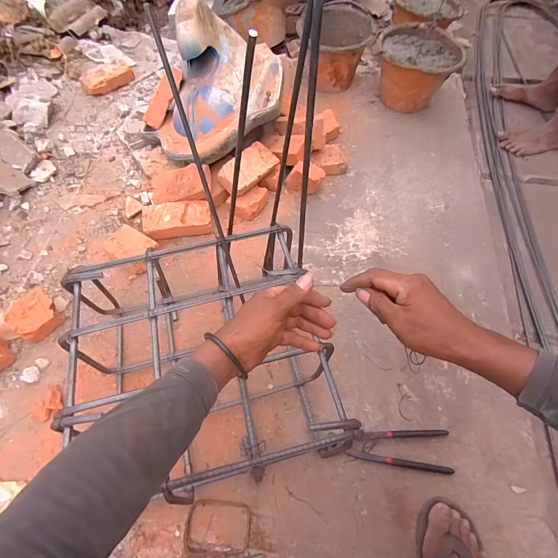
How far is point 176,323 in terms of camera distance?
728 millimetres

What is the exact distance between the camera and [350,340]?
0.724m

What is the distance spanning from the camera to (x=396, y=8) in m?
1.178

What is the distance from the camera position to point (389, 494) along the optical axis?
583mm

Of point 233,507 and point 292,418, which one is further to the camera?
point 292,418

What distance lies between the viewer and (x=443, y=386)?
0.678 m

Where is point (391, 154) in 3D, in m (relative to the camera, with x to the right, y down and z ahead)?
(0.331, -0.367, 1.003)

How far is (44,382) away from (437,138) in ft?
3.867

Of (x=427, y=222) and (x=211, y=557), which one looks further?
(x=427, y=222)

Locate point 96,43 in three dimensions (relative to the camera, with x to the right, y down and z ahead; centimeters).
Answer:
(-64.2, -82.8, 119.3)

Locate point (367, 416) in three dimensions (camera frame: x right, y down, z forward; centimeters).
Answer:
(17.0, 26.3, 64.9)

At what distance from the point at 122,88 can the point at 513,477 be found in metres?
1.427

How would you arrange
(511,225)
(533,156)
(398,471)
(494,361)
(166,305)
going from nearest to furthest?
1. (494,361)
2. (398,471)
3. (166,305)
4. (511,225)
5. (533,156)

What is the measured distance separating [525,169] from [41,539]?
1529 millimetres

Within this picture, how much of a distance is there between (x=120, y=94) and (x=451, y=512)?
4.459ft

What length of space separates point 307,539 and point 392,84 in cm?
119.2

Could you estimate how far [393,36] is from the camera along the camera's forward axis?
1033mm

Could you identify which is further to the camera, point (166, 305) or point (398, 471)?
point (166, 305)

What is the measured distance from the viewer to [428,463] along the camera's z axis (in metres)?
0.606

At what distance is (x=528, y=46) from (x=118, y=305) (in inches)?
77.92

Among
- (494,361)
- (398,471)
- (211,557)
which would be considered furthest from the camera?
(398,471)

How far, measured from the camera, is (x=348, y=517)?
56.4 centimetres

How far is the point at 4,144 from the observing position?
0.912m
